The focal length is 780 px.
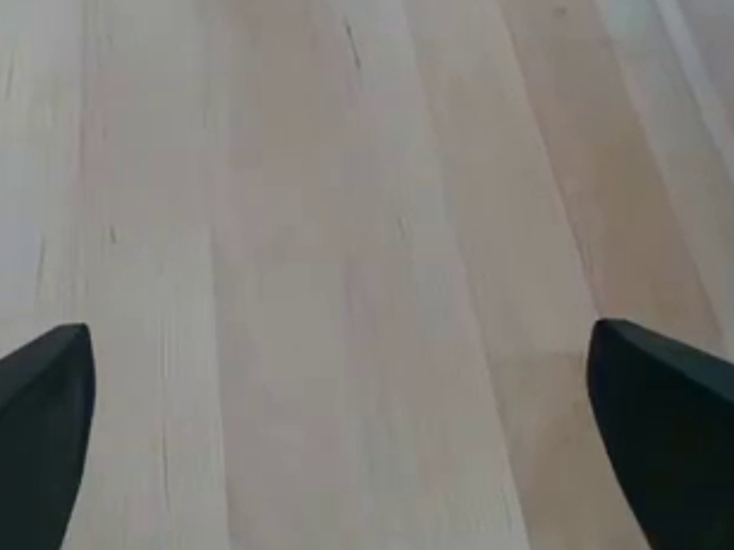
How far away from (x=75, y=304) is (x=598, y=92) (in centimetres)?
24.2

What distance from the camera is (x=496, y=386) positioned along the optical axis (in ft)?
0.902

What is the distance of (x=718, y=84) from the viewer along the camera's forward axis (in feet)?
1.228

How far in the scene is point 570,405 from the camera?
0.914ft

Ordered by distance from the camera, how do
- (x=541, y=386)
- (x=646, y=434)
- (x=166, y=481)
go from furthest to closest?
(x=541, y=386) > (x=166, y=481) > (x=646, y=434)

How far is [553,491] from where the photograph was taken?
263 millimetres

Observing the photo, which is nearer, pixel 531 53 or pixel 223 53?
pixel 223 53

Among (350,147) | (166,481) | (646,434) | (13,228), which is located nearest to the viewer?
(646,434)

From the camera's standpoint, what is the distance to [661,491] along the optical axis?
97 mm

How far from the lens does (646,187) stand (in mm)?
334

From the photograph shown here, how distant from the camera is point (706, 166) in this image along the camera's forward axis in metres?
0.348

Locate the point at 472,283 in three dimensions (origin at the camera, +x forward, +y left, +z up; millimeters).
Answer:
(292, -37, -3)

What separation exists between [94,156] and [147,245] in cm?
4.3

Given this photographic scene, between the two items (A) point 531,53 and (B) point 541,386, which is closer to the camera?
(B) point 541,386

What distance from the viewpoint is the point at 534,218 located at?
31.3cm

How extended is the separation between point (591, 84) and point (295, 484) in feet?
0.733

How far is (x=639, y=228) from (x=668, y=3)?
0.140 m

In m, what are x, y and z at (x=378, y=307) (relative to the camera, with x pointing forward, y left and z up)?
(0.278, -0.003, -0.011)

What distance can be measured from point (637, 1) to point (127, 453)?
31.9cm

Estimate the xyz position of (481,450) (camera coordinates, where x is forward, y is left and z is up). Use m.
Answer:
(0.263, -0.036, -0.057)

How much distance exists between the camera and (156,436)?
0.238 meters

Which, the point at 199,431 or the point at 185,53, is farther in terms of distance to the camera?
the point at 185,53

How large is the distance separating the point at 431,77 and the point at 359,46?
3.4 centimetres
